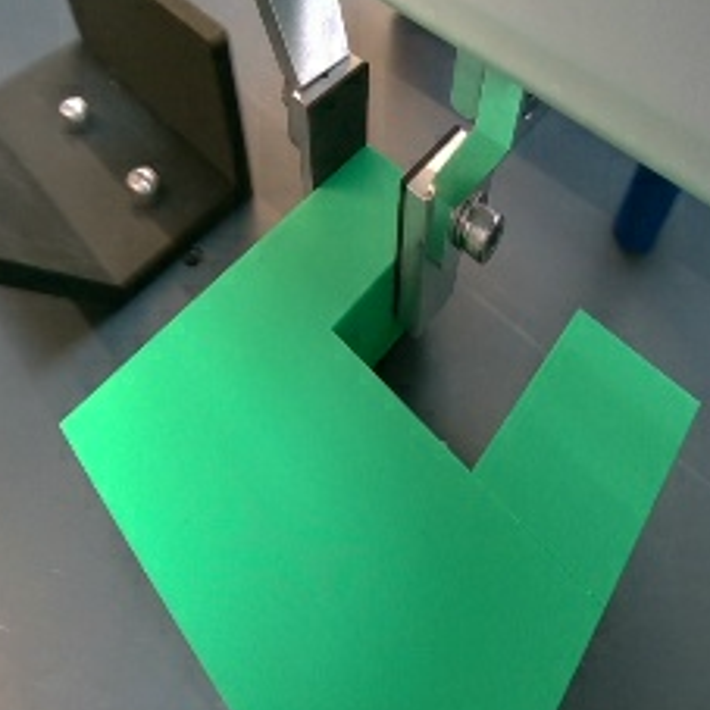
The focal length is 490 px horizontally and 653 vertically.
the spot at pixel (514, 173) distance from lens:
19.2 centimeters.
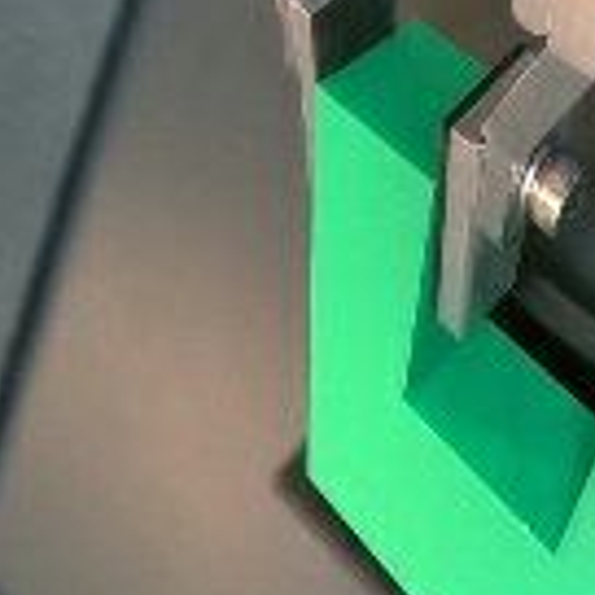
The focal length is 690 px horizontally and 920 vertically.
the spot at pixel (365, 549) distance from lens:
20.3 centimeters.
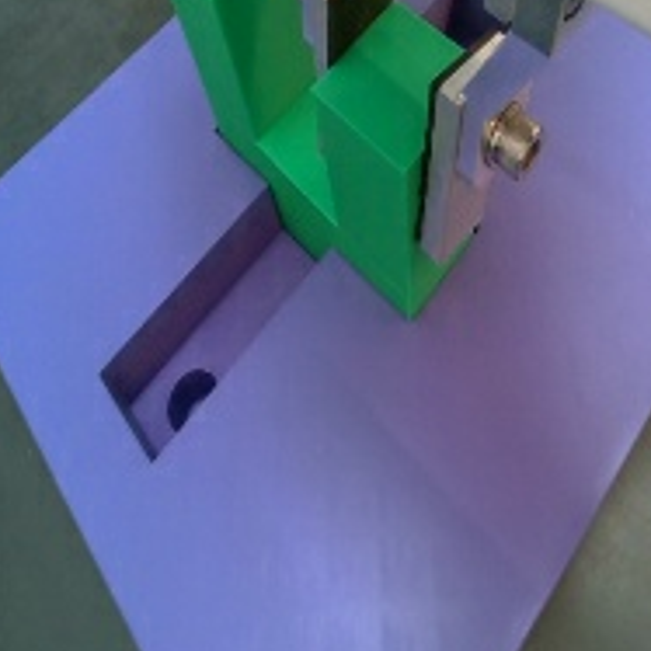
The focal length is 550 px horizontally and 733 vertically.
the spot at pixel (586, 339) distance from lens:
15.0 centimeters.
